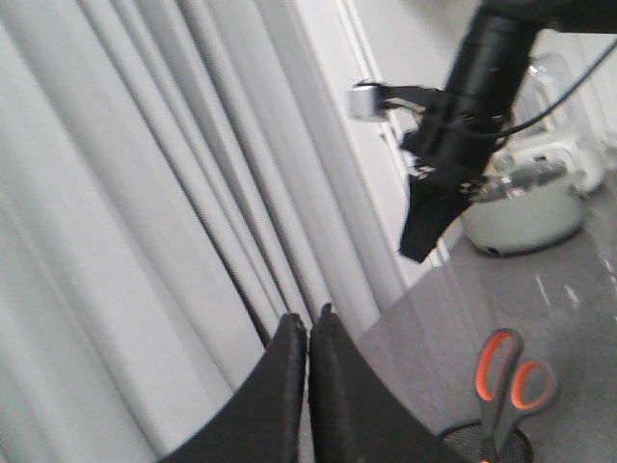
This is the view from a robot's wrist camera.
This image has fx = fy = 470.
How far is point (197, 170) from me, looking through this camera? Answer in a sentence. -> Seen from the camera, point (197, 170) lies at a depth of 72.5 cm.
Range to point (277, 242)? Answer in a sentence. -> The distance from the camera to point (277, 242) is 83.9 cm.
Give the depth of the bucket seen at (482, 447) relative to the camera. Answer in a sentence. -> In camera coordinates, the bucket seen at (482, 447) has a depth of 41.3 cm.
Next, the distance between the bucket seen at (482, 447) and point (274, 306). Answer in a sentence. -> The direct distance between the bucket seen at (482, 447) and point (274, 306) works out to 45.7 cm.
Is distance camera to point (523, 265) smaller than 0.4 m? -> No.
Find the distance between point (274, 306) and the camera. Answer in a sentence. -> Looking through the camera, point (274, 306) is about 81.7 cm away.
